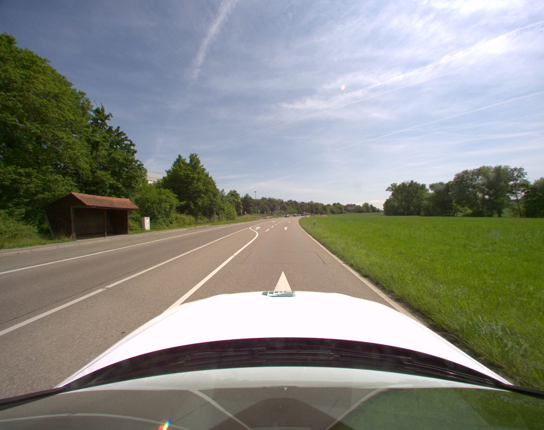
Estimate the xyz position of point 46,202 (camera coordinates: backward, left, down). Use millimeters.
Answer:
(-13339, 15014, -738)

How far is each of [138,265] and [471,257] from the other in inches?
408

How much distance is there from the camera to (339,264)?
619 centimetres

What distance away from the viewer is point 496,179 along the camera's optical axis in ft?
231

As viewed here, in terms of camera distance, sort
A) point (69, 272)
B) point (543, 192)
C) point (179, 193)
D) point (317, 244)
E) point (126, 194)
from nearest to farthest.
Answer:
point (69, 272) < point (317, 244) < point (126, 194) < point (179, 193) < point (543, 192)

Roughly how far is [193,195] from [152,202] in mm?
12262

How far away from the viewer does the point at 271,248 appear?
363 inches

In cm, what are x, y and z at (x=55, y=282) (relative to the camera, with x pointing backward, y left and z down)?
(-469, 508, 156)

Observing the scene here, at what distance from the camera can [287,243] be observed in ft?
36.4

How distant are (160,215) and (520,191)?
94884 mm

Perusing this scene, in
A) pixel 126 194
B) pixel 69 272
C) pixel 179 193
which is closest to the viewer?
pixel 69 272

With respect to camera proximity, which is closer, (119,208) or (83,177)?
(119,208)

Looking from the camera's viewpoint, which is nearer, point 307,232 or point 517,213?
point 307,232

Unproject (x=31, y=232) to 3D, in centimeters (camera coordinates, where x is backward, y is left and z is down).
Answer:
(-1222, 1466, 111)

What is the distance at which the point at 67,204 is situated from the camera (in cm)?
1341

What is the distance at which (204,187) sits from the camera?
35.9m

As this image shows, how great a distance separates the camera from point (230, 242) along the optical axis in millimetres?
11342

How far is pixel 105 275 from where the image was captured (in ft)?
17.1

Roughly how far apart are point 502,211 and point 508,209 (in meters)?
6.62

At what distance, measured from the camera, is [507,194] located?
231ft

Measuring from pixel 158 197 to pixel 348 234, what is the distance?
20691 mm

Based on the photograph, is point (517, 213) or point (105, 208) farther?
point (517, 213)

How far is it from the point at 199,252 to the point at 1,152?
49.2 ft
